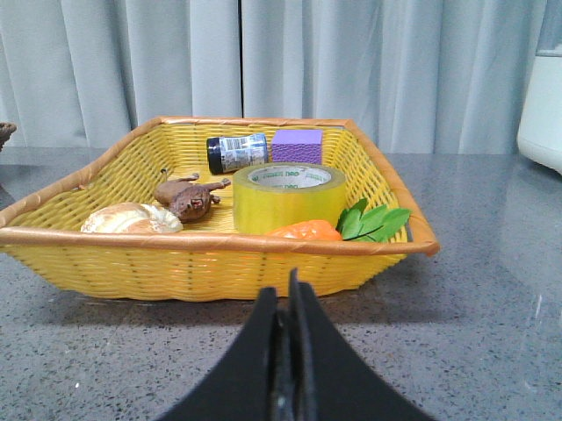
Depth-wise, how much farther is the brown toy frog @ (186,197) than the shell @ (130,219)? 11.0 centimeters.
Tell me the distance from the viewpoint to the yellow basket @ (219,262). 27.1 centimeters.
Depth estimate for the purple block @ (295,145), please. 50.6 centimeters.
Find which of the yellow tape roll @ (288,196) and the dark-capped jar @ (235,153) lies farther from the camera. The dark-capped jar.
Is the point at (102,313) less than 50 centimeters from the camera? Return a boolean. True
